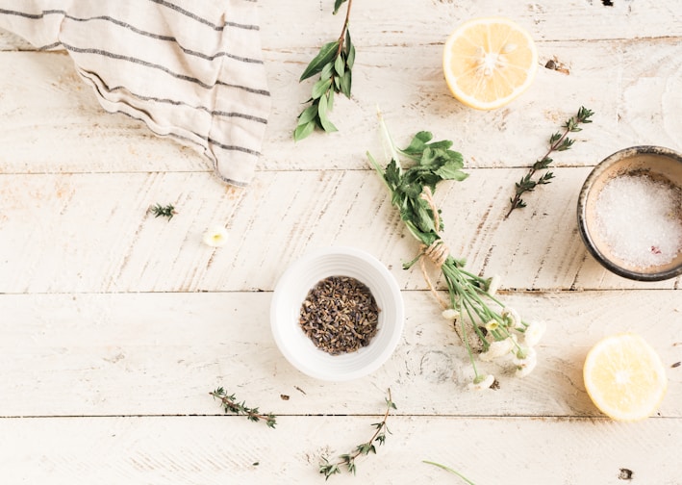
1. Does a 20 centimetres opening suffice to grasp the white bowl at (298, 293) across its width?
yes
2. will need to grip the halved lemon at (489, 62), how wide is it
About 6.5 centimetres across.
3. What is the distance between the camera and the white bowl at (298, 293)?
That's 64.6 centimetres.
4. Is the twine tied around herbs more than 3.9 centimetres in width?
no
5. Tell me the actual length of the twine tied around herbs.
About 8.3 centimetres, I think.
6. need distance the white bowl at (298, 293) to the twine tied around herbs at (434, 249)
My estimate is 10.0 centimetres.
